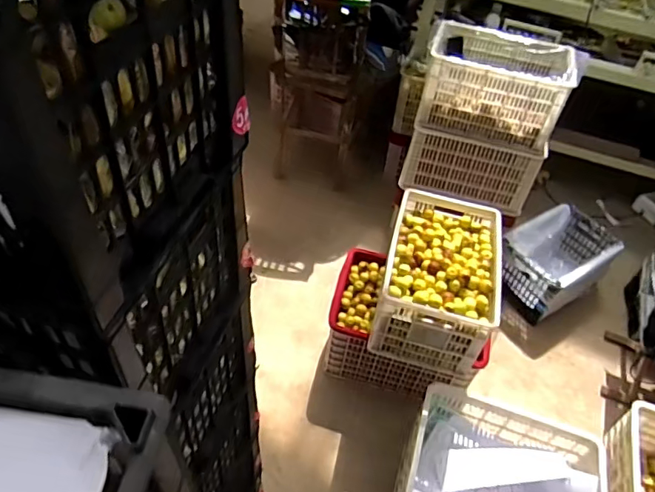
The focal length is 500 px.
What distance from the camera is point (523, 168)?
1728mm

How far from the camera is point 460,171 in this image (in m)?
1.835

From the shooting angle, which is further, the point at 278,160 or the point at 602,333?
the point at 278,160

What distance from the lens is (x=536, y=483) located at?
1.369 metres

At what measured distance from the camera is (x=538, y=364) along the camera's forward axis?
5.842 ft

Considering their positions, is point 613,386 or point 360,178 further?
point 360,178

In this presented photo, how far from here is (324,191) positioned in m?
2.301

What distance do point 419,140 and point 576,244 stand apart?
2.620 feet

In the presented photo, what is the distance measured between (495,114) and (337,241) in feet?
3.071

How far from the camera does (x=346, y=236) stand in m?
2.309

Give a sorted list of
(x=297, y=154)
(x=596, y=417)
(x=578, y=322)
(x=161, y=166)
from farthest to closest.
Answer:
(x=297, y=154)
(x=578, y=322)
(x=596, y=417)
(x=161, y=166)

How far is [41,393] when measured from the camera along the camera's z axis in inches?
11.59

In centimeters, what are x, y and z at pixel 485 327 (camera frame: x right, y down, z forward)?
(39.2, 20.2, 124.8)

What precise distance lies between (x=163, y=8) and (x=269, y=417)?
1.420 m

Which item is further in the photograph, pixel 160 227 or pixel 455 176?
pixel 455 176

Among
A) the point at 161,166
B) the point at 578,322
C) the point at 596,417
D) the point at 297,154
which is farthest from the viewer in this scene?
the point at 297,154

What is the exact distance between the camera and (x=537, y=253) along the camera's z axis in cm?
187.6

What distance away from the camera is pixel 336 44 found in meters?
1.823

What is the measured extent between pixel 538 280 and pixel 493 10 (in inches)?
44.08

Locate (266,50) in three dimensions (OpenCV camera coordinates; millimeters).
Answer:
(-272, -867, 2224)

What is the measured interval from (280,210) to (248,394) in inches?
58.50

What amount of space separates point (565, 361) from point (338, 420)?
0.819 metres

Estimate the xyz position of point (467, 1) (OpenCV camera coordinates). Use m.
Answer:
(0.593, -1.038, 2.129)
